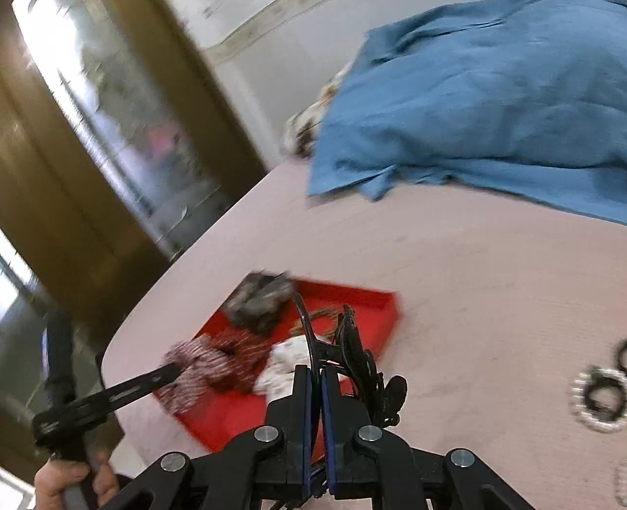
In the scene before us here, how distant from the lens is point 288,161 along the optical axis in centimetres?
91.9

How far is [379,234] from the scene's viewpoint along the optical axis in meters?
0.463

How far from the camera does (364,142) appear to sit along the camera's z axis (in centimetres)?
59.4

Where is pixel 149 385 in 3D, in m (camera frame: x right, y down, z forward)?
(-0.145, 0.110, 0.214)

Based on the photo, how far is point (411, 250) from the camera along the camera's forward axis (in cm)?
40.4

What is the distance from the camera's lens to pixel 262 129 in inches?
49.25

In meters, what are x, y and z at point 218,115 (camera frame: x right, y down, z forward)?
(-0.392, -0.600, 1.125)

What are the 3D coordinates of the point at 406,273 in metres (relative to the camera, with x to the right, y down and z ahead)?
(0.120, 0.022, 0.374)

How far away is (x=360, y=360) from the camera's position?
129mm

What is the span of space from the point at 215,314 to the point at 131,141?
0.878 m

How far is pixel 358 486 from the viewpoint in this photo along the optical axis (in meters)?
0.057

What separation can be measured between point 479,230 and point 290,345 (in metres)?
0.303

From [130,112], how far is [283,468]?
3.931 feet

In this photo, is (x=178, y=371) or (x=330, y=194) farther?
(x=330, y=194)

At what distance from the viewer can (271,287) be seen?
365 mm

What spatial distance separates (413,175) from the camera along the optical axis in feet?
1.821

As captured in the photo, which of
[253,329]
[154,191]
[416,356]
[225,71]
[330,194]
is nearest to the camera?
[416,356]

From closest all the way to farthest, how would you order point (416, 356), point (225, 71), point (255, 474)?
point (255, 474), point (416, 356), point (225, 71)

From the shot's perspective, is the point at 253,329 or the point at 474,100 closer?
the point at 253,329

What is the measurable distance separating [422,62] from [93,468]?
844 millimetres

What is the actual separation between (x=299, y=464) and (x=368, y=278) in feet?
1.114

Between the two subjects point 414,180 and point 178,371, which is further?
point 414,180

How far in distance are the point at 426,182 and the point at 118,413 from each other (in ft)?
2.320
